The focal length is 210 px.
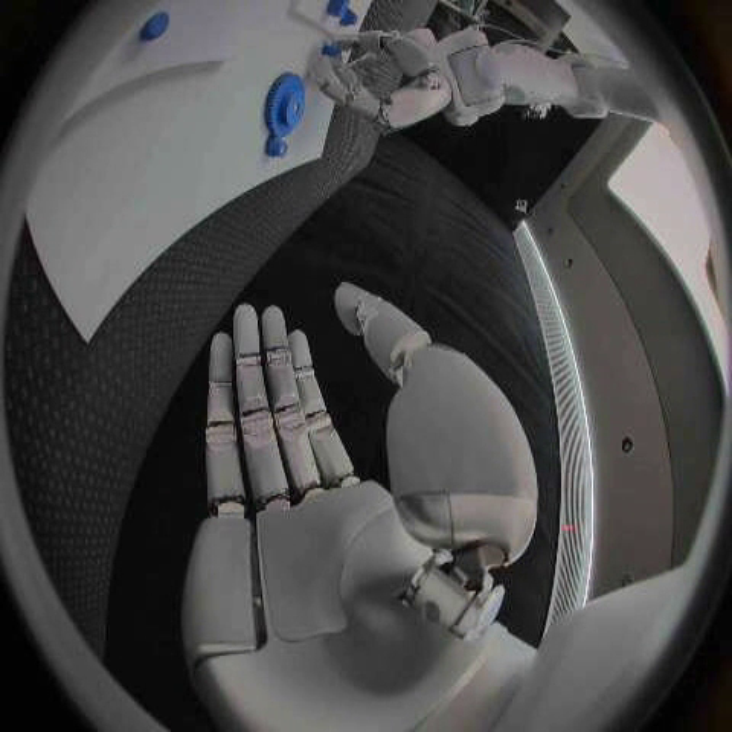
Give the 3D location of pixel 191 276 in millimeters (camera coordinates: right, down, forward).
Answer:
(-175, -72, 162)

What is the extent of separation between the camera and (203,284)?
7.33 inches

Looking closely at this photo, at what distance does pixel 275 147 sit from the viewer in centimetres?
16.5

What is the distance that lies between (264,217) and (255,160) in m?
0.08

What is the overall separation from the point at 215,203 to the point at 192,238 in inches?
1.37

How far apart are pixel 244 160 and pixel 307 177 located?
0.18m

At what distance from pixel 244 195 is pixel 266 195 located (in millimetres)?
46

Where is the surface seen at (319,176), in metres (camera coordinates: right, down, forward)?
(-0.083, -0.298, 0.339)

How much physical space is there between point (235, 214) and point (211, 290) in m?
0.08

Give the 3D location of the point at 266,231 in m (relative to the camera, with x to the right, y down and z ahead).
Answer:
(-0.142, -0.160, 0.265)

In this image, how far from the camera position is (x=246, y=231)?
22.1cm

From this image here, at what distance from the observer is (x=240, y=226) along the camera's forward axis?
20.5 centimetres

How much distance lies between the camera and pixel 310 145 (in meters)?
0.25

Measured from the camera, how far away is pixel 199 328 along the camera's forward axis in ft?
0.68

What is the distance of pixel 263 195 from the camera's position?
217 millimetres

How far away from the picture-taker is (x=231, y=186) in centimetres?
15.3

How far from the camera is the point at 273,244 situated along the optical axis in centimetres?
30.7

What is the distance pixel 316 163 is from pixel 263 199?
0.486 feet
